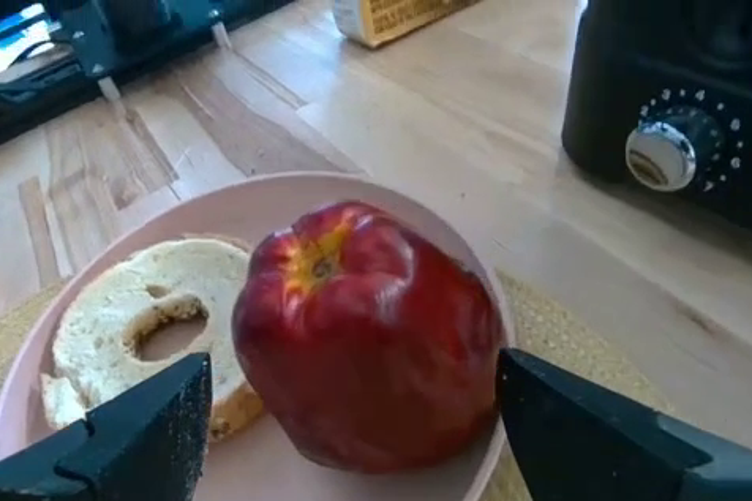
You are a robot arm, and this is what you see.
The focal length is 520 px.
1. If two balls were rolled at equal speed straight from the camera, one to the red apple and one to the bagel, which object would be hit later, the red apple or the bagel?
The bagel.
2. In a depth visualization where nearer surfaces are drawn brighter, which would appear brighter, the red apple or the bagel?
The red apple.
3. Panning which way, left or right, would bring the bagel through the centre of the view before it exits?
Left.
